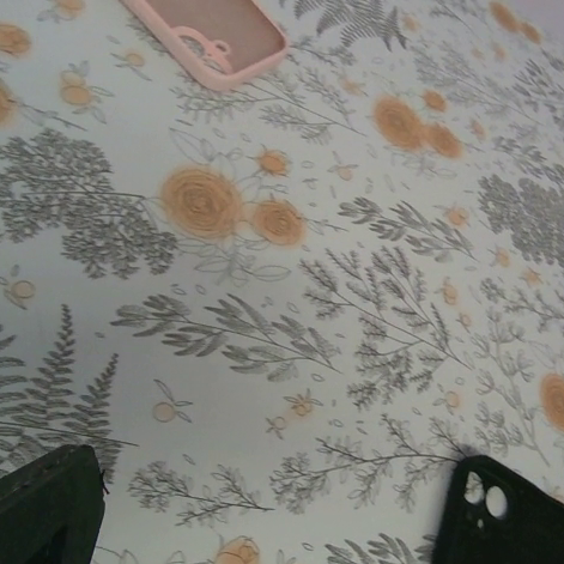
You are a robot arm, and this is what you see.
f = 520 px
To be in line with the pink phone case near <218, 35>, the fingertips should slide 74 mm left.
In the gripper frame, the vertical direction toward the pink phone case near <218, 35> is up.
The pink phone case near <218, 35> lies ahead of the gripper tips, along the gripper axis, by 266 mm.
